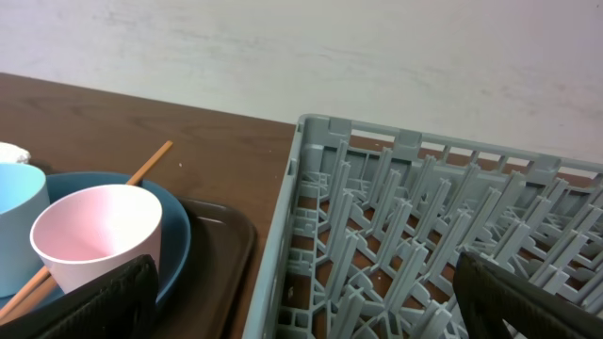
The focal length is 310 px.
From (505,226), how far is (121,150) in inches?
19.86

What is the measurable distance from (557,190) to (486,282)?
1.083ft

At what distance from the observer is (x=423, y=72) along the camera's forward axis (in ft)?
1.69

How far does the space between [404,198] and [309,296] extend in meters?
0.17

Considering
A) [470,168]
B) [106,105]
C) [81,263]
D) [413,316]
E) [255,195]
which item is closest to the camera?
[81,263]

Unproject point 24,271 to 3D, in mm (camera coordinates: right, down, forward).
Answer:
(-208, 79, 230)

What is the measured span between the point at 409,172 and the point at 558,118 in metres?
0.37

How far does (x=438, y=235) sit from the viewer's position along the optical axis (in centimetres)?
35.1

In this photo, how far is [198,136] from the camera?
0.51 m

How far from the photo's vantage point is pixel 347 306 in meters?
0.19

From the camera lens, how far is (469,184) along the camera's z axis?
0.33m

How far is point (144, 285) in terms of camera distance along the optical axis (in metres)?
0.09

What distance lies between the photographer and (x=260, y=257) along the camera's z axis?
1.016 feet

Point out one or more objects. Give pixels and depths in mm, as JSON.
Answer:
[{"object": "pink cup", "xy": [95, 236], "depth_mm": 237}]

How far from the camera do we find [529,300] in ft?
0.22

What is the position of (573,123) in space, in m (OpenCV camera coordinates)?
(0.473, -0.077, 0.522)

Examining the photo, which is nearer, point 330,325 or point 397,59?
point 330,325

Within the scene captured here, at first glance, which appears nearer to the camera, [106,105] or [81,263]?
[81,263]
